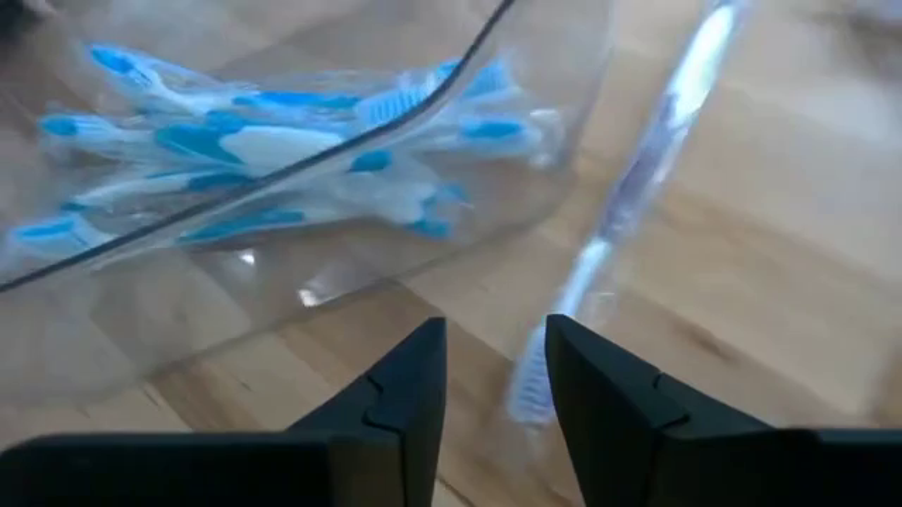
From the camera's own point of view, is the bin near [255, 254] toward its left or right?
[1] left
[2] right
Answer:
1
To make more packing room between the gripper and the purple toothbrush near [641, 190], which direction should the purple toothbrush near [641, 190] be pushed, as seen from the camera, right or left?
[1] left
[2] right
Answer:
2
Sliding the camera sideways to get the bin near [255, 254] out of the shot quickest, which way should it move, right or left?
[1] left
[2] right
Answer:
2
